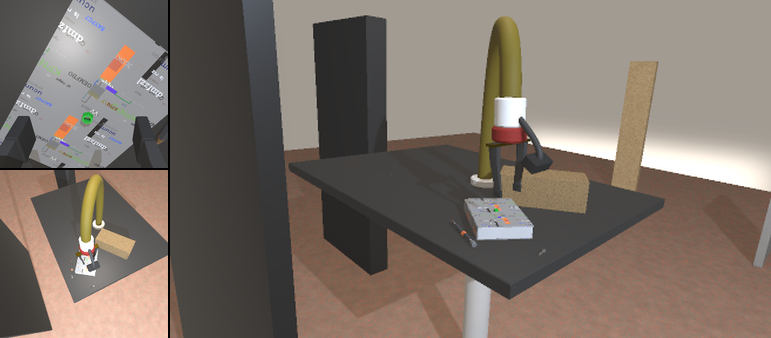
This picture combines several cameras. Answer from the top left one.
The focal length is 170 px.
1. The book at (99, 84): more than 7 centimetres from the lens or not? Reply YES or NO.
YES
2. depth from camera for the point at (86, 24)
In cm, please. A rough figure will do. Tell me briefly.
Somewhere near 12 centimetres.
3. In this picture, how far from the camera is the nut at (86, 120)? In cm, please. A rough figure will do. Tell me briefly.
Depth: 16 centimetres.
